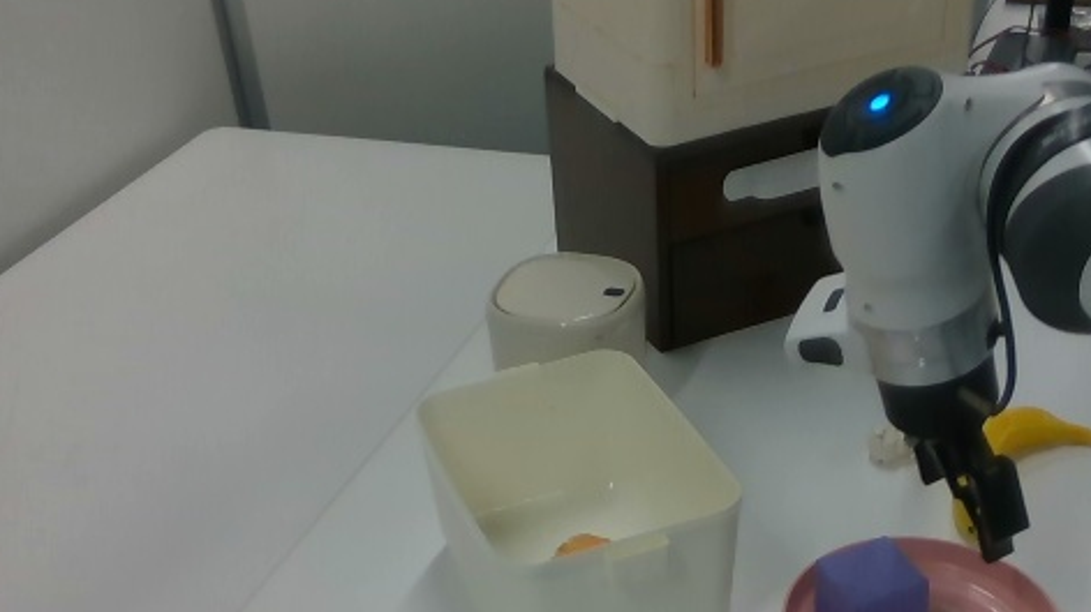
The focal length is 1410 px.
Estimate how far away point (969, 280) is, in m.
0.828
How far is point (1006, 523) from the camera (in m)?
0.923
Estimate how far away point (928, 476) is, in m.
1.039
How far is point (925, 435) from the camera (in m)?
0.909
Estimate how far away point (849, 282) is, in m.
0.851
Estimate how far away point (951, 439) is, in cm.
90.7
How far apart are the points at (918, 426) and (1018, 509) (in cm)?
8.5
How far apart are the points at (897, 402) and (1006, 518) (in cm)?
11.0
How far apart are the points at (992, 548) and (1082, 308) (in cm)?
25.8
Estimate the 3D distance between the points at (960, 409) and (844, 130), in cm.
20.9
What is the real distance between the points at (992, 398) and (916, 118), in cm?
22.0
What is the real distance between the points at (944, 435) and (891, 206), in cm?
18.7
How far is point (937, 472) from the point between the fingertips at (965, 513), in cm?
4.3
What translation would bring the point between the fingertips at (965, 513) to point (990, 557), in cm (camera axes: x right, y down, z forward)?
0.6, 2.9, -4.1
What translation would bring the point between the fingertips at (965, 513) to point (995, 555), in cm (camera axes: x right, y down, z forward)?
0.6, 2.7, -5.2
